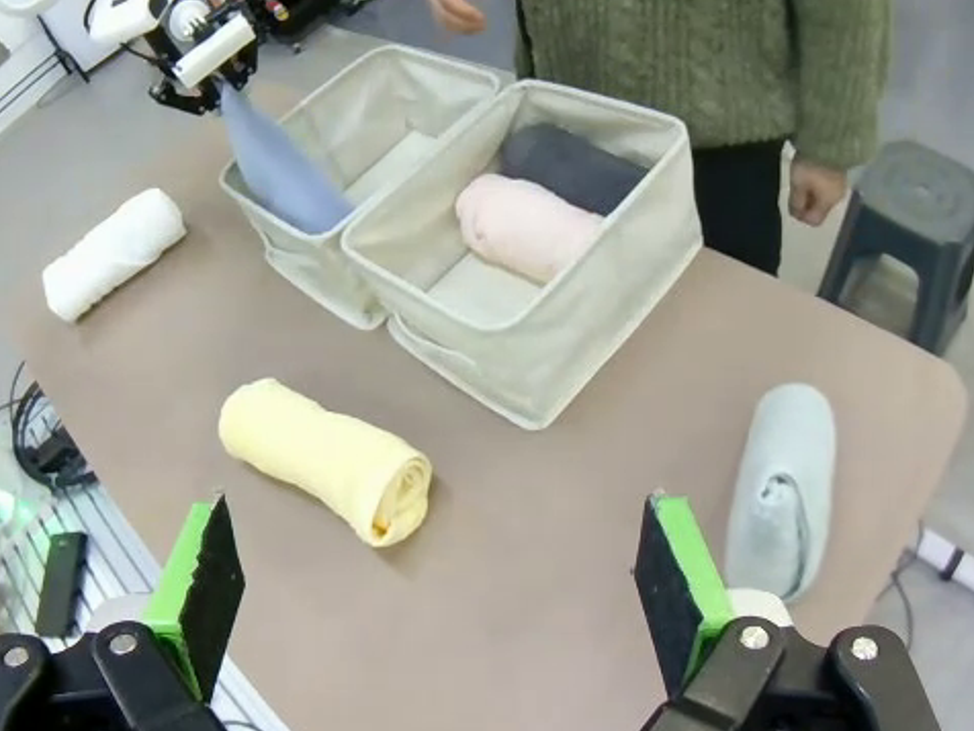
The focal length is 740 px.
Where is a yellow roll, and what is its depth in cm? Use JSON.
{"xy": [369, 476], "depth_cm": 57.7}
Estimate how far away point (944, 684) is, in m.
1.039
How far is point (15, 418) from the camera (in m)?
1.037
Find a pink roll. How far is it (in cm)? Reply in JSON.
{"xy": [518, 226], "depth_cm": 70.1}
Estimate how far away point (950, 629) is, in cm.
109.5
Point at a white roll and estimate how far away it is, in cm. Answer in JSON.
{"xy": [146, 226], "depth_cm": 95.0}
